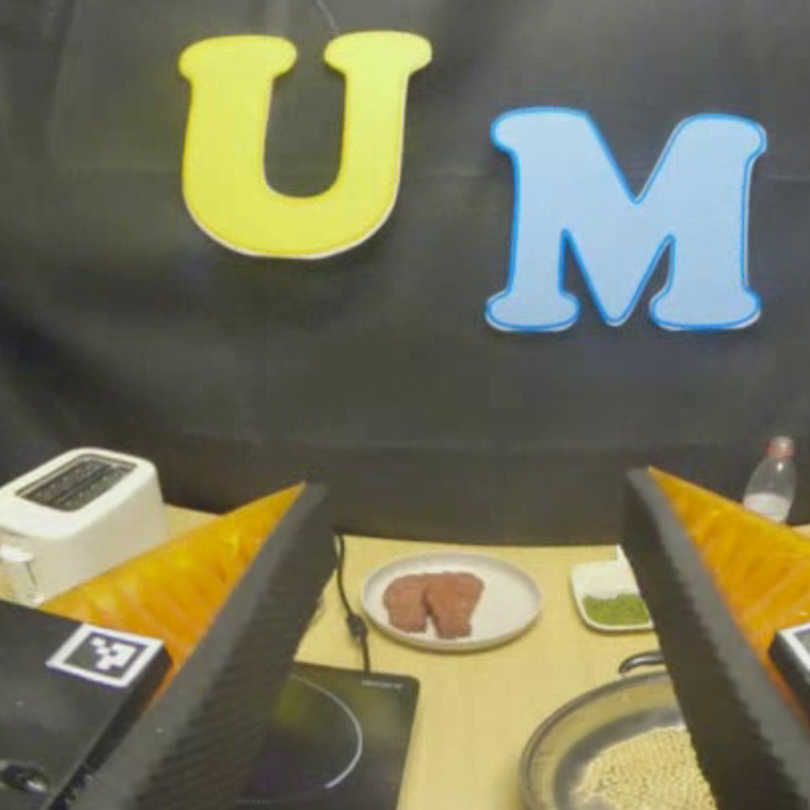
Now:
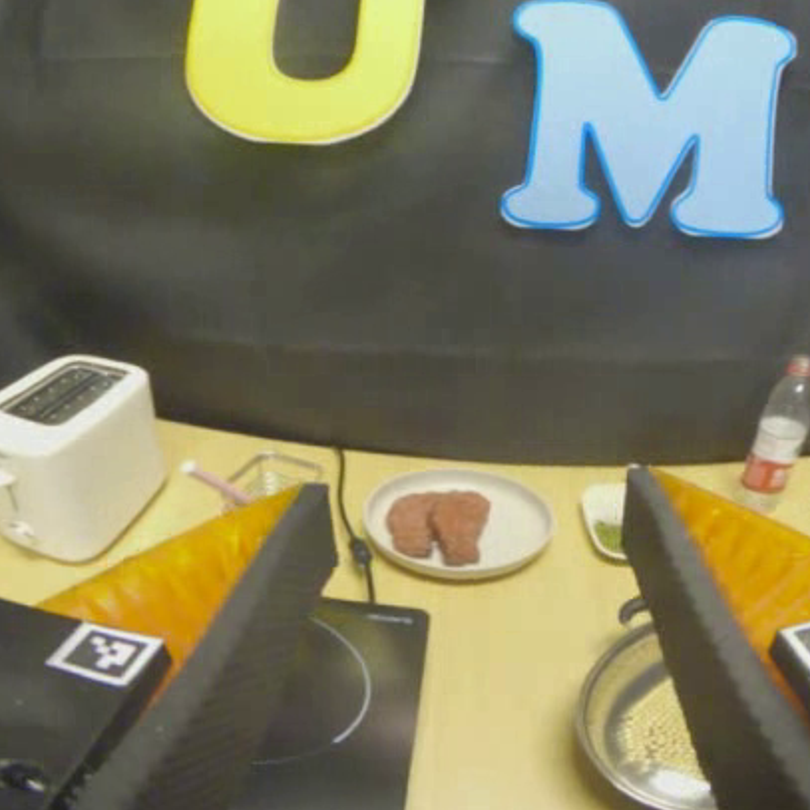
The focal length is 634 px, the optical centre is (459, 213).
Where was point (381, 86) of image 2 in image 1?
[366, 203]
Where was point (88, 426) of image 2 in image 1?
[101, 513]
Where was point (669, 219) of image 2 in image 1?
[648, 317]
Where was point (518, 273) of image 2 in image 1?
[504, 371]
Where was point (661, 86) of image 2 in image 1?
[635, 190]
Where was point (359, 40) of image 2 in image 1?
[344, 158]
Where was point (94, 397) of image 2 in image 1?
[106, 486]
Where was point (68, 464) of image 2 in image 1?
[82, 545]
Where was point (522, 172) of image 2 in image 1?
[504, 278]
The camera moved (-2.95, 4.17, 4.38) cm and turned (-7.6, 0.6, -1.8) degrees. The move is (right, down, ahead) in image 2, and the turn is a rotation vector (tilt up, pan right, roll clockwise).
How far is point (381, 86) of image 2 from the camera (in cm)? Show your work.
In image 1: (366, 203)
Lens distortion: too large to triangulate
Depth by eye ≈ 74.4 cm
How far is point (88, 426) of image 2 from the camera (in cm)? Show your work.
In image 1: (101, 513)
Lens distortion: too large to triangulate
Depth by eye ≈ 48.2 cm
